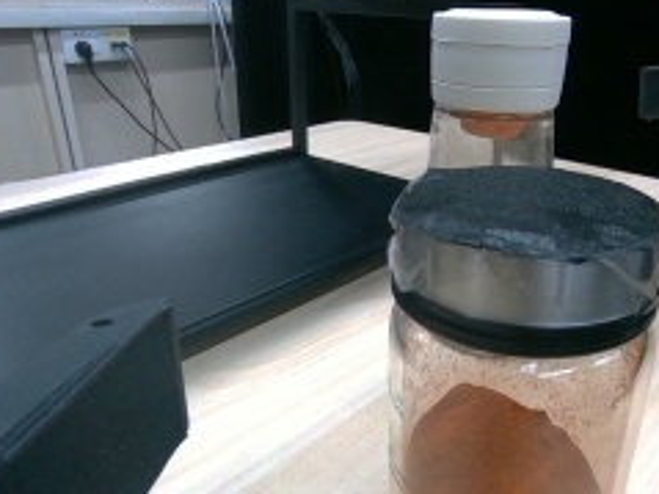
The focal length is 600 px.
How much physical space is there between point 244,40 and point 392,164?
1.00 m

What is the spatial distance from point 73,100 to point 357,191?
4.362 feet

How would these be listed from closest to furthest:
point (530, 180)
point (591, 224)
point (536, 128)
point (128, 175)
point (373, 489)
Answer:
point (591, 224) → point (530, 180) → point (373, 489) → point (536, 128) → point (128, 175)

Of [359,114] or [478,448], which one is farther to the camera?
[359,114]

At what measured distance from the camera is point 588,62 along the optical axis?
1.07 m

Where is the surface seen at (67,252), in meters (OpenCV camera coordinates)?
(-0.146, 0.004, 0.363)

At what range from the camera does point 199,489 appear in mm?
201

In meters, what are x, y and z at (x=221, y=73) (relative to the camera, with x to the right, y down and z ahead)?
(-0.298, -0.493, 1.794)

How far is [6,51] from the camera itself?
58.11 inches

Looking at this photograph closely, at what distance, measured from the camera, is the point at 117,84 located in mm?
1631

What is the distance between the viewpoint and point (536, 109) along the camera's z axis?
241 mm

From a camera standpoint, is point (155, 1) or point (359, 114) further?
point (155, 1)

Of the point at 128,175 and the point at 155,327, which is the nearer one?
the point at 155,327

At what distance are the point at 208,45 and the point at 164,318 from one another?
1788mm

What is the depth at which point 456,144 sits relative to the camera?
0.26m

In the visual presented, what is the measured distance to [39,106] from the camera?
1538 mm

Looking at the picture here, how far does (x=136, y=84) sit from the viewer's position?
1.66m

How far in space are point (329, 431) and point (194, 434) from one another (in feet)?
0.16

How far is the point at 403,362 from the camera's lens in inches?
4.91

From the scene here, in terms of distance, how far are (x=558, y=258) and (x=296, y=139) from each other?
0.45m

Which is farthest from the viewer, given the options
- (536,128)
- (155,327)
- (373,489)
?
(536,128)

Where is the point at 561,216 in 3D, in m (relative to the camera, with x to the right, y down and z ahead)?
(0.045, -0.006, 0.112)

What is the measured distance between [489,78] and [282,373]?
0.15 meters
